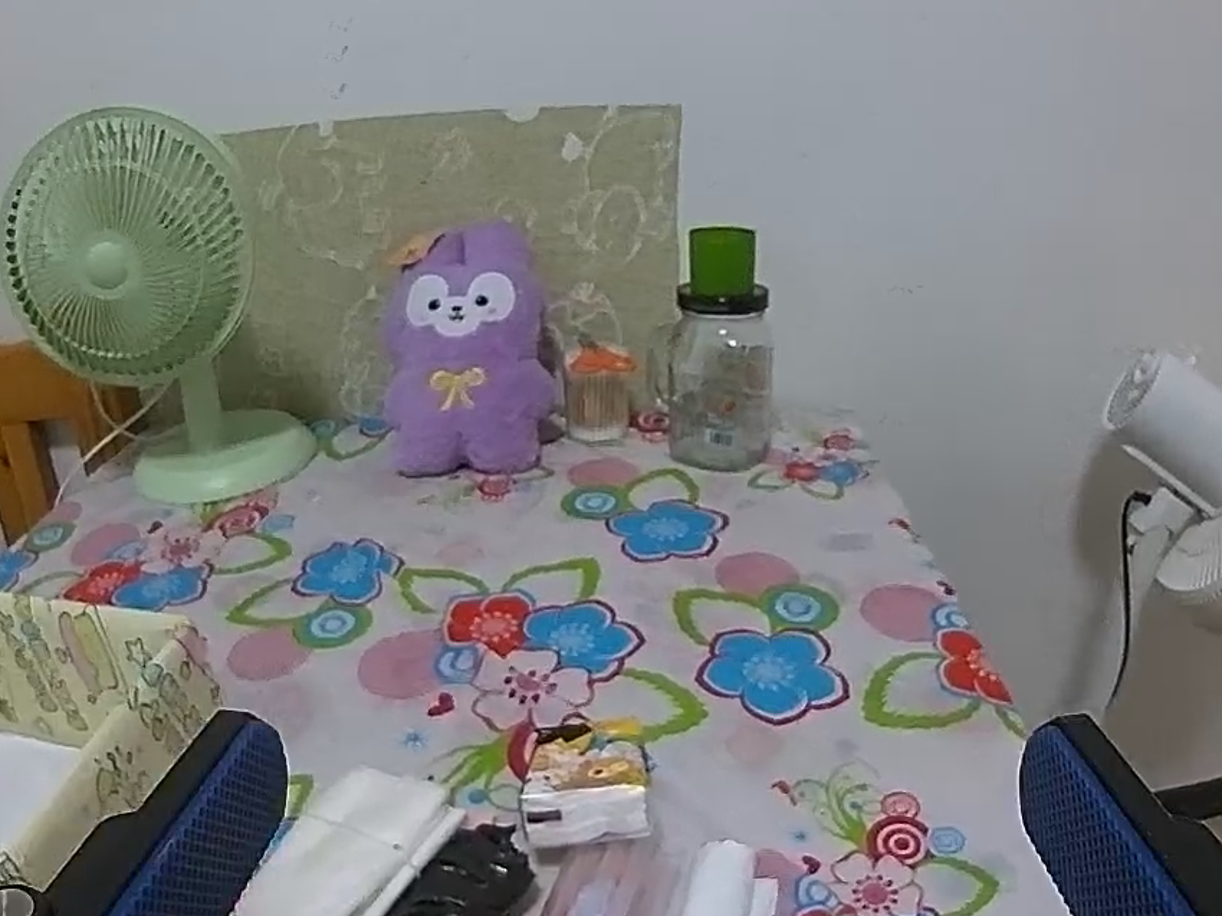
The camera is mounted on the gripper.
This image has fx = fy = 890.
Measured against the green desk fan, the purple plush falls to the right in the image.
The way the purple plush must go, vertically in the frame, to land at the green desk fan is up.
